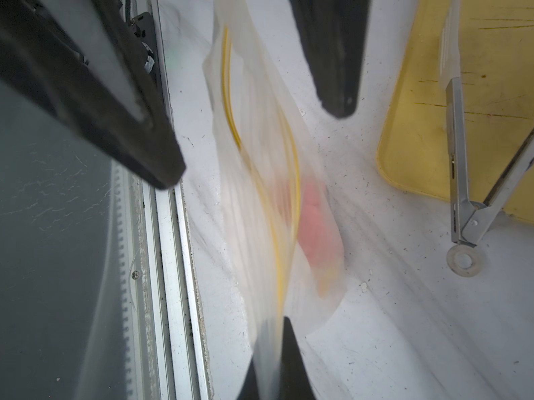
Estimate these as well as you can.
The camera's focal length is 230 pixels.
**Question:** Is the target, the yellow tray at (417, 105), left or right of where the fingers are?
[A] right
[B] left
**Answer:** A

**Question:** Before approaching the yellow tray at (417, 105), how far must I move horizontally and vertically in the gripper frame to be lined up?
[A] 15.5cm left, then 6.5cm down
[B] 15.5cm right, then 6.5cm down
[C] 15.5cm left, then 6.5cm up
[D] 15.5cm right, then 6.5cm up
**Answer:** D

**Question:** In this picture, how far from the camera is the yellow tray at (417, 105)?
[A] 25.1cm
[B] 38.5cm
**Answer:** A

